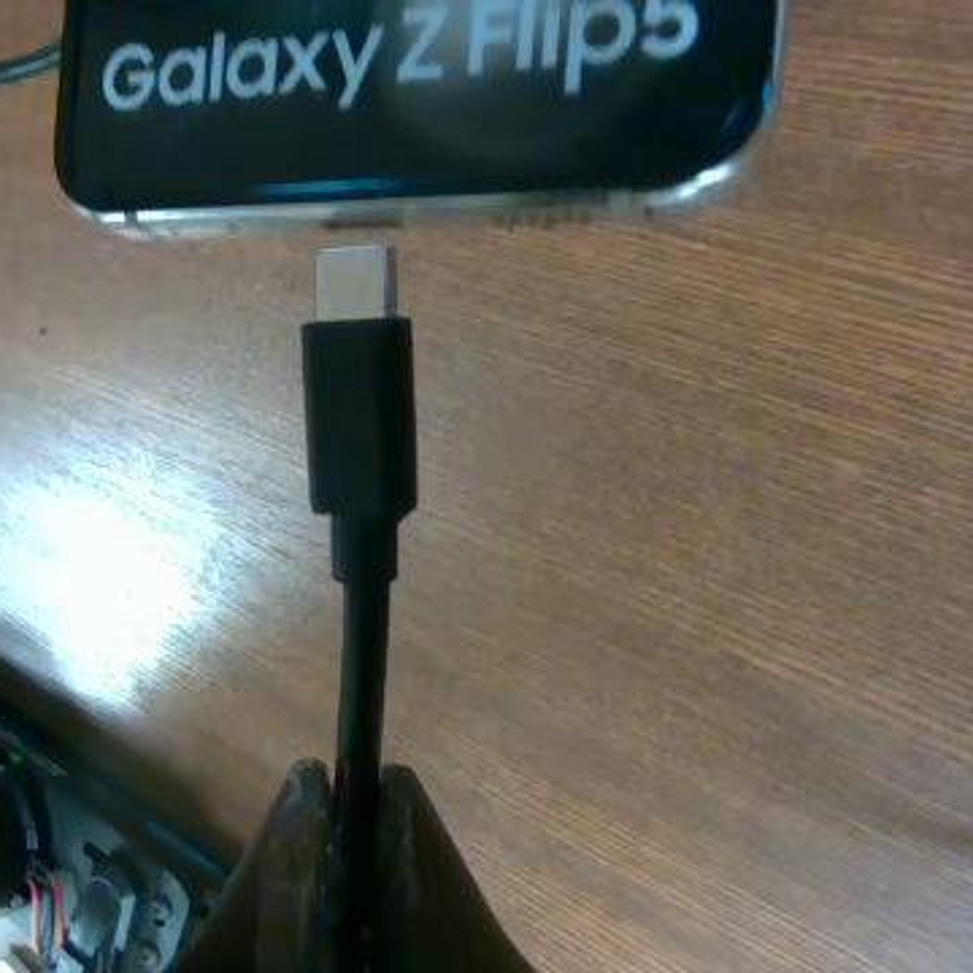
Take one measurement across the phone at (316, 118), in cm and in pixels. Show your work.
Real size ≈ 6.4 cm
Edge pixels: (58, 118), (768, 118)
Size in the image = 768 - 58 = 710 px
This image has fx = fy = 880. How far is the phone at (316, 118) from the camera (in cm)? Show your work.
Distance from the camera = focal length · real size / size in the image = 880 · 6.4 / 710 = 7.9 cm
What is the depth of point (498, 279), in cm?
27.3
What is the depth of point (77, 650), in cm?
37.3
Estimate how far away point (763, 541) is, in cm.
23.7
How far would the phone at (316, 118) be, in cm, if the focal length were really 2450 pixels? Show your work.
Distance from the camera = focal length · real size / size in the image = 2450 · 6.4 / 710 = 22.1 cm
